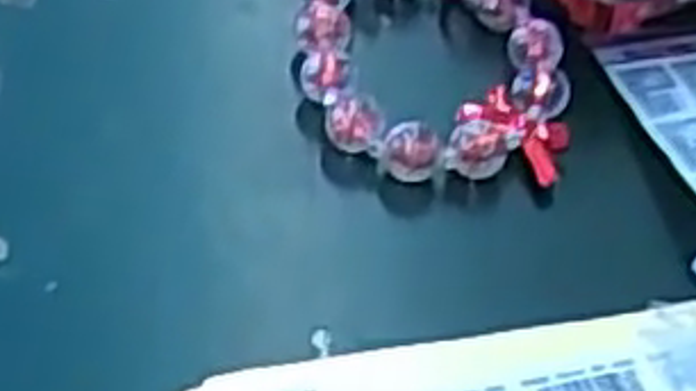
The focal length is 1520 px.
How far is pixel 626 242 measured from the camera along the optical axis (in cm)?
39.4

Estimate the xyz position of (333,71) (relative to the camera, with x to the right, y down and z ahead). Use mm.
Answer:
(-4, -34, 418)

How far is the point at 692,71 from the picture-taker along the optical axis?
1.467 ft

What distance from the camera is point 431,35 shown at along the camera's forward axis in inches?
18.27

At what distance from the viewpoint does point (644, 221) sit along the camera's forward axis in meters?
0.400

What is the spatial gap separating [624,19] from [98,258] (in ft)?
0.540

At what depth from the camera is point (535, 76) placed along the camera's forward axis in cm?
42.9

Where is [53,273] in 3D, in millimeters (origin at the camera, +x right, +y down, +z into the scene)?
(-73, 19, 375)

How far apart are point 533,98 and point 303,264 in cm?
8.5

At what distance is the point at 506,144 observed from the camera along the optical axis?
0.416m

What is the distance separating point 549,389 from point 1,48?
0.609ft

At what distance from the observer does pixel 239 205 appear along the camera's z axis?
39.6 cm

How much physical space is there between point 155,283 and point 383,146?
74mm

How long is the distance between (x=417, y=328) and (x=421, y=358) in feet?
0.037

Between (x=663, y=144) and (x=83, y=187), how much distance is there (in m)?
0.158

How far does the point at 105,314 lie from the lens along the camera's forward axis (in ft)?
1.203

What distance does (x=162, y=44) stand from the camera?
0.438 meters

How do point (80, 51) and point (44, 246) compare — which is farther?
point (80, 51)

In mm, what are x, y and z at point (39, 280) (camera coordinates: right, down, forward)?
(-76, 21, 373)
